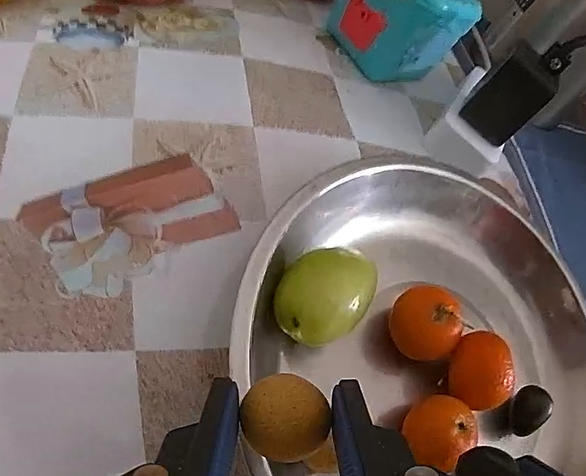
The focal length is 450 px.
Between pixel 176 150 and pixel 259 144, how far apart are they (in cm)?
4.8

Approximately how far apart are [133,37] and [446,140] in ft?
0.72

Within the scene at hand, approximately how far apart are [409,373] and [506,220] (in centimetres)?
11.8

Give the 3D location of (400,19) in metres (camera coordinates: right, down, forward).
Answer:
(0.073, -0.148, 0.274)

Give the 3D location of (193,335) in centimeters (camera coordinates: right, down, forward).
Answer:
(-4.2, 4.1, 18.6)

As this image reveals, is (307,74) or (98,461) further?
(307,74)

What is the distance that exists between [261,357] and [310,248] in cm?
6.1

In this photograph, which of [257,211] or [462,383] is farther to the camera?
[257,211]

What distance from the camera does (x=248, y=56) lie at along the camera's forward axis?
283mm

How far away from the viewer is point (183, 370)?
0.580 ft

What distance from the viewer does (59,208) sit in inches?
7.42

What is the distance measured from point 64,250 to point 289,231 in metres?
0.10

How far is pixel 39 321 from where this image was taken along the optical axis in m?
0.16

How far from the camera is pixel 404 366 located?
0.22 meters

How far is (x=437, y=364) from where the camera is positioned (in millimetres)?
223

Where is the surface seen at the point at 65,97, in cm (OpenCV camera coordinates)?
(-12.3, -7.9, 21.7)

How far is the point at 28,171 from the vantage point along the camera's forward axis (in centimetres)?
19.0

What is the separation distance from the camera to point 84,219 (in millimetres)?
191

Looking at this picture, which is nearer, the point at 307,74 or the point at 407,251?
the point at 407,251

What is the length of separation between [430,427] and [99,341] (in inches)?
5.71

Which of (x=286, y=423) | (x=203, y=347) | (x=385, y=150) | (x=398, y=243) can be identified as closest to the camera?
(x=286, y=423)

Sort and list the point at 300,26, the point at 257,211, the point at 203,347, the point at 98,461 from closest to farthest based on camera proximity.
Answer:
the point at 98,461, the point at 203,347, the point at 257,211, the point at 300,26

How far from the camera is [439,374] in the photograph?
0.22 metres
